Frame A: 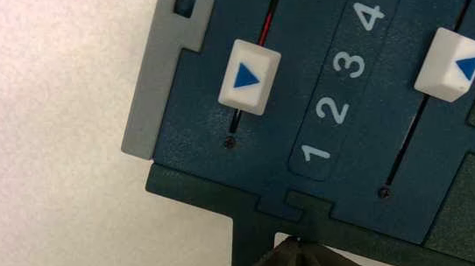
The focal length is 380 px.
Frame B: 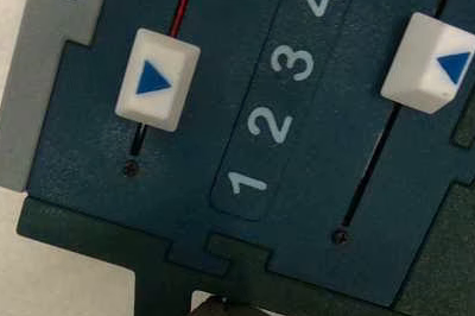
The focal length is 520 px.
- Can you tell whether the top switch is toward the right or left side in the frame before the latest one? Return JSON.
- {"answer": "right"}
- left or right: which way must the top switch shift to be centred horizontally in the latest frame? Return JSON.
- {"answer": "left"}
